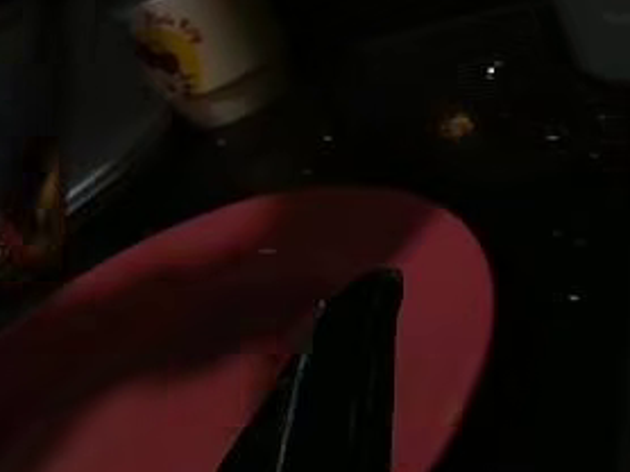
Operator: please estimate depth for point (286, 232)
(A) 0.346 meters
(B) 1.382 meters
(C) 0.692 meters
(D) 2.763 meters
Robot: A
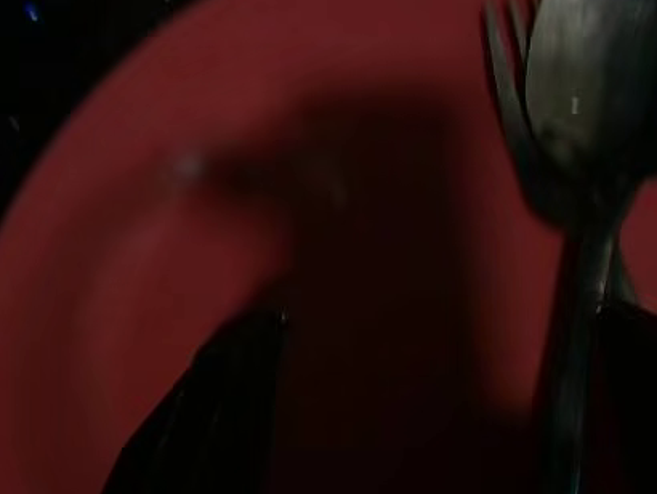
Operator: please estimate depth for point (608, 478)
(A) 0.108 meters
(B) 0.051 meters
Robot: A
